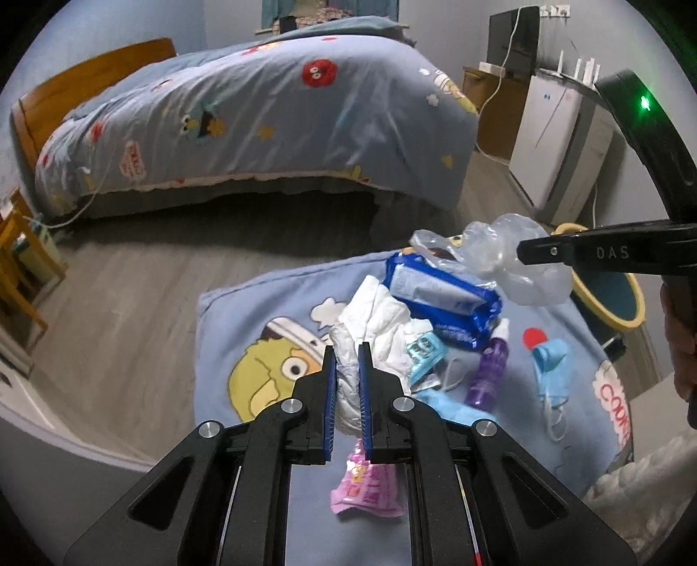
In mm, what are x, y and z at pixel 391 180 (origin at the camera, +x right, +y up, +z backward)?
(95, 237, -557)

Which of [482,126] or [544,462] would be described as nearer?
[544,462]

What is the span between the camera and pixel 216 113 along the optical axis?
1.642 ft

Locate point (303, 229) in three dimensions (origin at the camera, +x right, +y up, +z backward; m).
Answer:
(-0.134, 0.172, -0.778)

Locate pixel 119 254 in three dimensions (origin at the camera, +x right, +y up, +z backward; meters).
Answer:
(-0.861, 0.123, -0.727)

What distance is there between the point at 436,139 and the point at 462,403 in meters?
0.50

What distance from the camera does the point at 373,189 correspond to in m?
0.60

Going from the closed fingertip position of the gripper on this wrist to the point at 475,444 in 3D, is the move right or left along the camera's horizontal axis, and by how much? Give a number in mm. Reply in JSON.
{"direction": "right", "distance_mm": 35}

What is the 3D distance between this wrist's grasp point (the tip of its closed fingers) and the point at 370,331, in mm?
17

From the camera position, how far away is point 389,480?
180mm

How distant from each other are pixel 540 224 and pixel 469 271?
0.96 meters

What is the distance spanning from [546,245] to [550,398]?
211mm

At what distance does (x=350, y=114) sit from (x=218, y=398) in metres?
0.56

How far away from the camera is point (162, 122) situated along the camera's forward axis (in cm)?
50.9

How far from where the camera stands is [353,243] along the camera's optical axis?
0.74 m

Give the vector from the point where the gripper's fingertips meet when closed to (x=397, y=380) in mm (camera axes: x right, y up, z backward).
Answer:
(18, 0, 36)

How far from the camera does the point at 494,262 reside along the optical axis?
0.624ft

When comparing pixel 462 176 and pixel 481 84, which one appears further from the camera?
pixel 481 84

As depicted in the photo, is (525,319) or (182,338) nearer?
(525,319)

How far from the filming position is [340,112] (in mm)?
484

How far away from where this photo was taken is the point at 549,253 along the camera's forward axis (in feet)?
0.47

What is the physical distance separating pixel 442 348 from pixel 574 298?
269 mm

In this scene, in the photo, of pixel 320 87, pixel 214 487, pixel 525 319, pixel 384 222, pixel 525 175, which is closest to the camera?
pixel 214 487

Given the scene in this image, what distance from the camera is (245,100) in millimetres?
480

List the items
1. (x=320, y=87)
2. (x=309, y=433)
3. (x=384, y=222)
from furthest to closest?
(x=384, y=222) > (x=320, y=87) > (x=309, y=433)

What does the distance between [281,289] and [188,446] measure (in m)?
0.29

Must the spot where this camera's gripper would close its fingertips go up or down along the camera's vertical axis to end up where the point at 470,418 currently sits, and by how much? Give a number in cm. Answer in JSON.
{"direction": "down", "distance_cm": 8.4}
